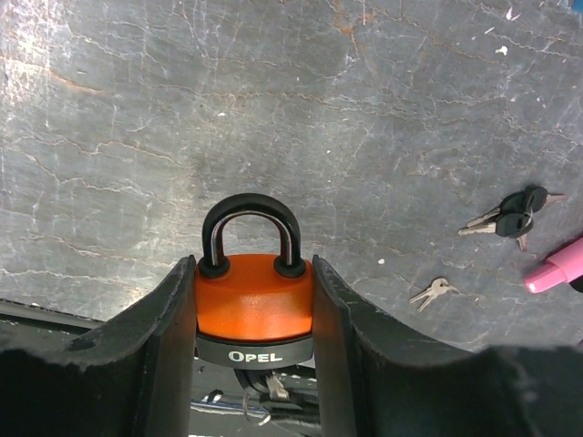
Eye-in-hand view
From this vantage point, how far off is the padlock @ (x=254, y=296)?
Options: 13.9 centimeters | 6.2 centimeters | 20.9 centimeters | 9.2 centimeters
13.9 centimeters
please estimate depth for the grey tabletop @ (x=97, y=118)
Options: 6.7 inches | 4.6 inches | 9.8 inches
9.8 inches
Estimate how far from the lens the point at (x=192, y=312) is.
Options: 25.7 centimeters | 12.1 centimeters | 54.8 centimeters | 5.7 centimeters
12.1 centimeters
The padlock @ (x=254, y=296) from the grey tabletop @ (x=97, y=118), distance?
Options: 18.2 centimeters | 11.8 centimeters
18.2 centimeters
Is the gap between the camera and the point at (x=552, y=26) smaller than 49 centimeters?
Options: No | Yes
Yes
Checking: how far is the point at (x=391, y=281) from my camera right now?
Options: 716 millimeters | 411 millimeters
411 millimeters
